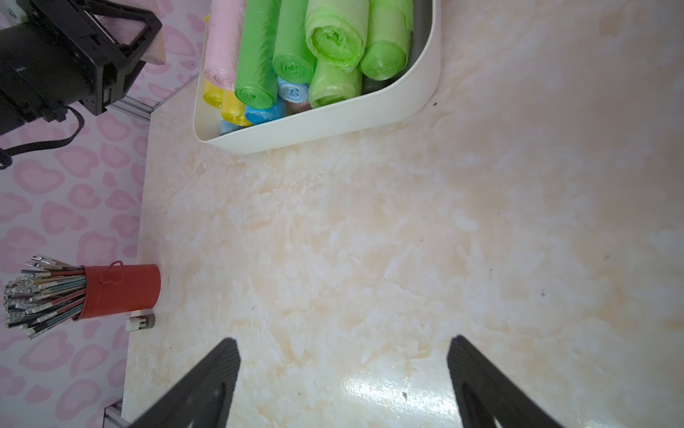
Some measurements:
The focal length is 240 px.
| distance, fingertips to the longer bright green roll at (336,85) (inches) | 8.5 |
